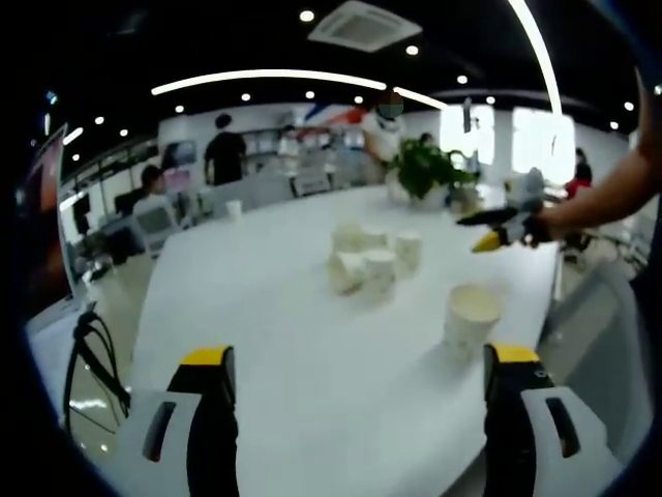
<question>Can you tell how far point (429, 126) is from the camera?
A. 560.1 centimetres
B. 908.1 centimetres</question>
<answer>A.</answer>
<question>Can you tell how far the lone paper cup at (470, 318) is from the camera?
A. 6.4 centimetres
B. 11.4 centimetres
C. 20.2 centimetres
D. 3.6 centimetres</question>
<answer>C.</answer>
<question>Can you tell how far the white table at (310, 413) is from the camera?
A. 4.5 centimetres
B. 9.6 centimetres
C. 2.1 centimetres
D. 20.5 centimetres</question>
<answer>D.</answer>
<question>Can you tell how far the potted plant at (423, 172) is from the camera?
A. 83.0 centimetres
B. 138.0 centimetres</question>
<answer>A.</answer>
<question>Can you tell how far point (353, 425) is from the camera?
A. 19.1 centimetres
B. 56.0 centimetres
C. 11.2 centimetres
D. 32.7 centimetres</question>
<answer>A.</answer>
